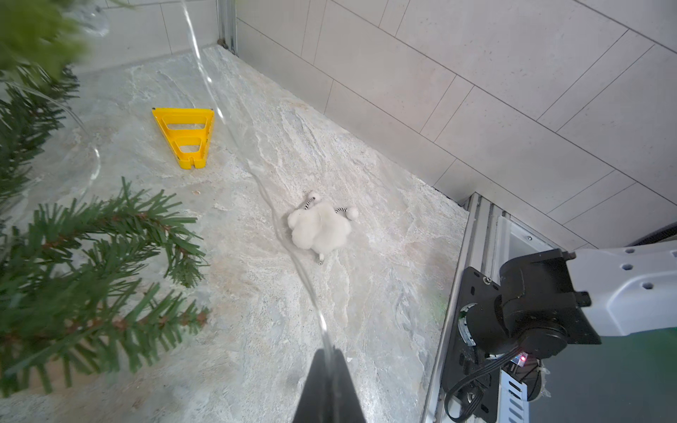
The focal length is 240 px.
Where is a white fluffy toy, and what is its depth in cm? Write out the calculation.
Pixel: (321, 230)
Opposite edges: (302, 208), (346, 243)
Size in the image = √((346 - 302)² + (243 - 208)²) = 56 px
True size ≈ 8.1 cm
Distance from the camera = focal length · true size / size in the image = 240 · 8.1 / 56 = 34.7 cm
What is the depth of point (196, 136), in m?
0.389
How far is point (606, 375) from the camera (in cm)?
37.3
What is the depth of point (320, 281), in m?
0.332
